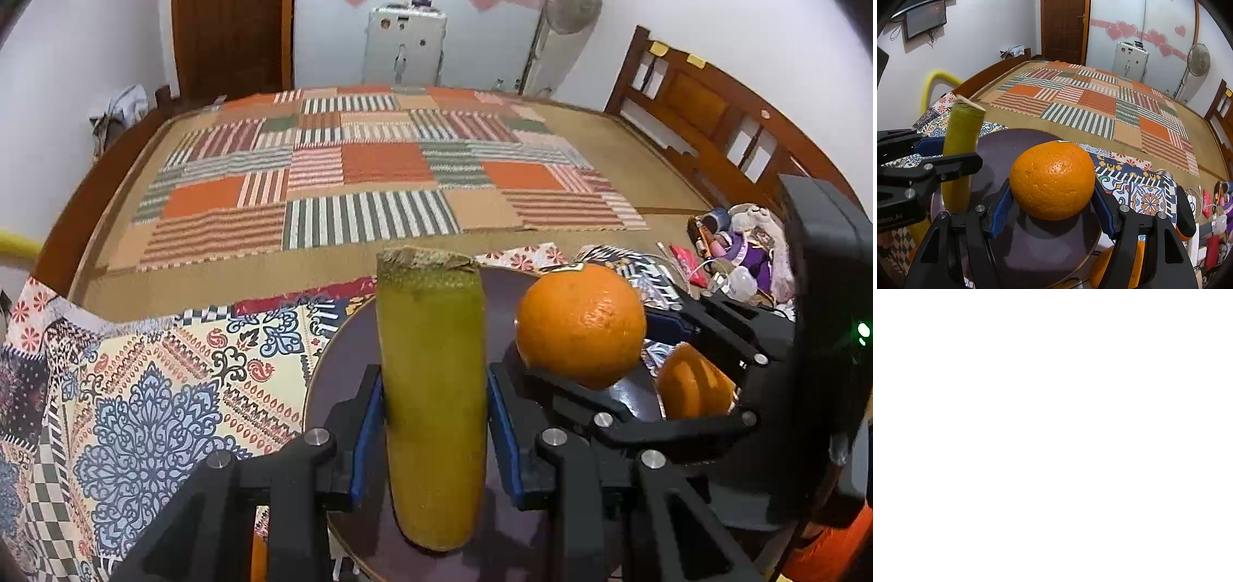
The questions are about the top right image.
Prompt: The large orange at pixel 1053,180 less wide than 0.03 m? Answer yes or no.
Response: No.

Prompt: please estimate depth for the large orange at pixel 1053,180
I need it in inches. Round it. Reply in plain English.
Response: The large orange at pixel 1053,180 is at a depth of 3 in.

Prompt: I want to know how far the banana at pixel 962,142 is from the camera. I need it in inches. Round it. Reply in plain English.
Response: The banana at pixel 962,142 sits 4 in from the camera.

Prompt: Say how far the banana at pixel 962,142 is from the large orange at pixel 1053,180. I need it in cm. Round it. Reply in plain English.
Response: A straight line from the banana at pixel 962,142 to the large orange at pixel 1053,180 would be 8 cm long.

